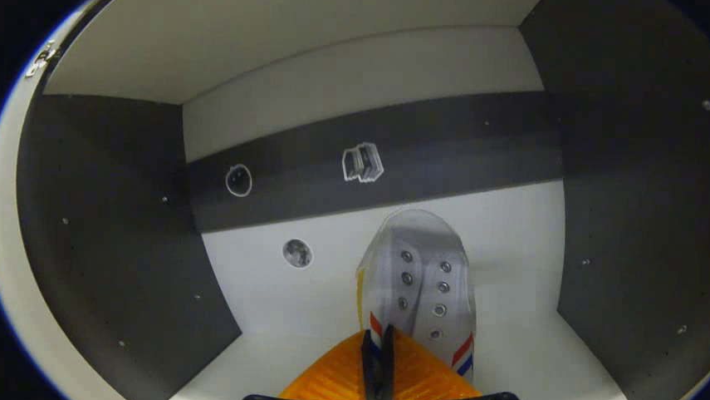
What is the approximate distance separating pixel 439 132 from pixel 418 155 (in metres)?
0.04

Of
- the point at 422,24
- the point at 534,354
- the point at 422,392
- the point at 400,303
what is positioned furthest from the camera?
the point at 422,24

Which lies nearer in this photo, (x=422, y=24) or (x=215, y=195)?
(x=422, y=24)

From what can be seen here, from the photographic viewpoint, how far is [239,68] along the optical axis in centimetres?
27.4

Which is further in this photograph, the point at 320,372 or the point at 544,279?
the point at 544,279

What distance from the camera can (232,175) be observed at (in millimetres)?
306

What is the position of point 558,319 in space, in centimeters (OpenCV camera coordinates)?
(25.5, 16.9, 22.7)

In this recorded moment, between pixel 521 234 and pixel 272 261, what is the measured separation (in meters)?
0.30

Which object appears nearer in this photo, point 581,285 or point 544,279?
point 581,285

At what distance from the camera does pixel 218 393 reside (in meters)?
0.20

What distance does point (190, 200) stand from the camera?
328mm

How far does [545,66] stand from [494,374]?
378 mm

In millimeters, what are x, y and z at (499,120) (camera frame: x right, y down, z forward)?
(149, -97, 237)

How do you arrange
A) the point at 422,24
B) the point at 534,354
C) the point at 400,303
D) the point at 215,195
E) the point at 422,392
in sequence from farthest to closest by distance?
1. the point at 215,195
2. the point at 422,24
3. the point at 534,354
4. the point at 400,303
5. the point at 422,392

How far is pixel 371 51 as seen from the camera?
25.5cm

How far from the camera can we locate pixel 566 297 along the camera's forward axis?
22.4cm

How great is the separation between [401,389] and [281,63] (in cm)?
35.8

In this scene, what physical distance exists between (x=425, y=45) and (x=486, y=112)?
0.363ft

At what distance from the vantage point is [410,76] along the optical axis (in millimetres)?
250

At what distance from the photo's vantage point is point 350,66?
10.31 inches

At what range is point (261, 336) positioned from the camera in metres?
0.34

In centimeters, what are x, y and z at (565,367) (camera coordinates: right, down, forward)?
(20.5, 18.6, 14.4)

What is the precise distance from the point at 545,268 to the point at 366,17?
0.38 metres
